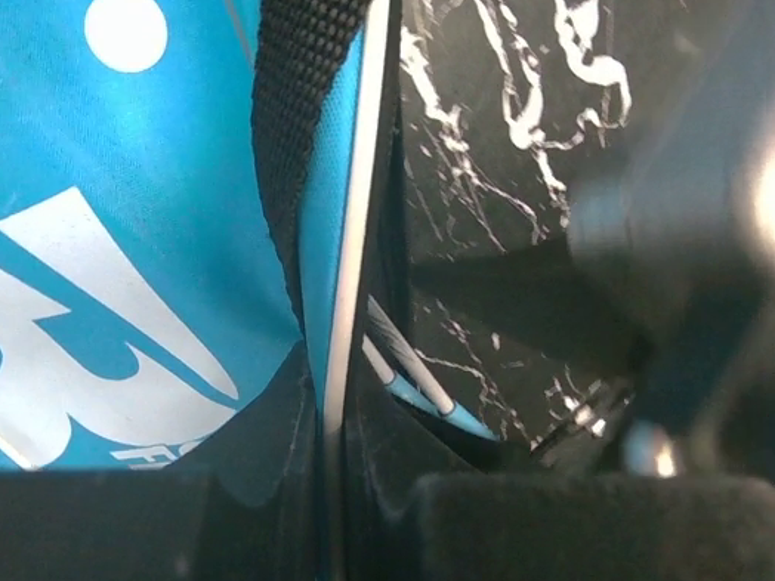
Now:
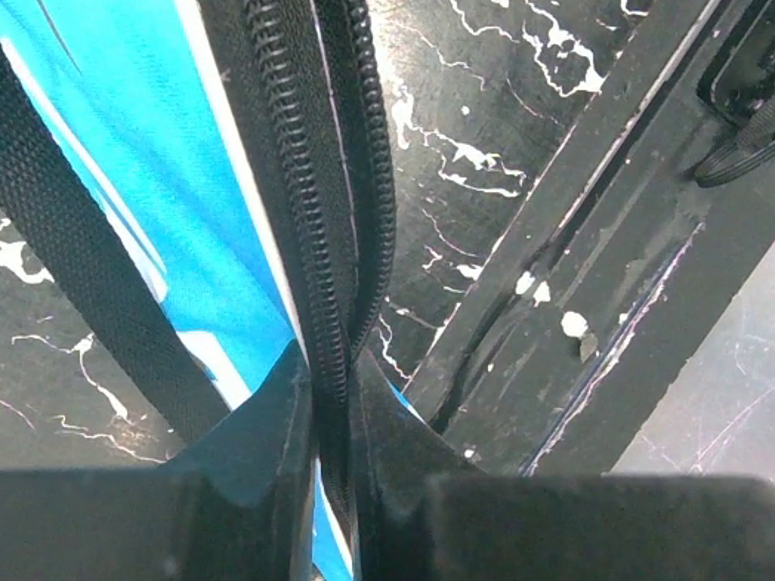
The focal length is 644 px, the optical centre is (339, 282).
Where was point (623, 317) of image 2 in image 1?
hidden
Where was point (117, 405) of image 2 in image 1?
hidden
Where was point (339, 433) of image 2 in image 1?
on the gripper
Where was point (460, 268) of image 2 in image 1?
[566, 399]
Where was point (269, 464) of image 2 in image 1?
on the gripper
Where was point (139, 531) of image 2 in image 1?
on the gripper
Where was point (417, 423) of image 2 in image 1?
on the gripper
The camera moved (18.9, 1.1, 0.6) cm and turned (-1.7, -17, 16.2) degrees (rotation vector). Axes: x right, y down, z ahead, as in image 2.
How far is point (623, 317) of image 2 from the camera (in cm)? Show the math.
Match in image 1: hidden, so can't triangulate
Depth ≈ 35.3 cm
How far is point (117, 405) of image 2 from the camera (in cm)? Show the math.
Match in image 1: hidden, so can't triangulate
Depth ≈ 28.6 cm
